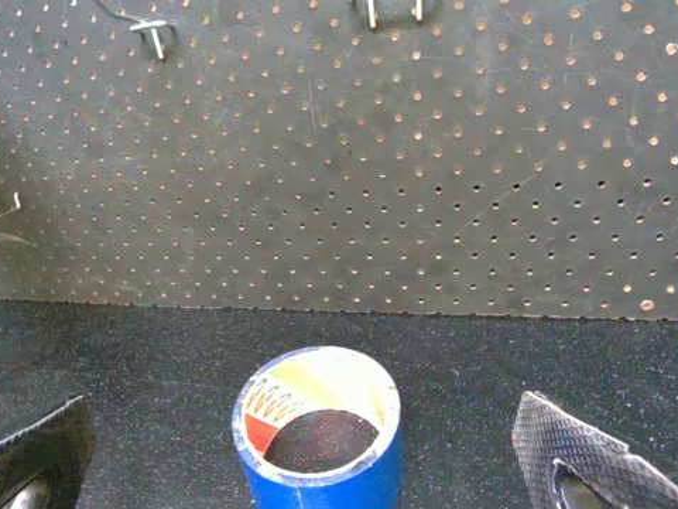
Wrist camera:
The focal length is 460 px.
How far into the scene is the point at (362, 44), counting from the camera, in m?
About 0.307 m

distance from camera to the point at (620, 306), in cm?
About 34.8 cm

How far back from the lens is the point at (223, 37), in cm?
About 32.1 cm

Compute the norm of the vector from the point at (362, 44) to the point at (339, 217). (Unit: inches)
About 4.8 in

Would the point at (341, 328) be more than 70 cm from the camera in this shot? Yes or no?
No

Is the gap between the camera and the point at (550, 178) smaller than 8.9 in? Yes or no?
No

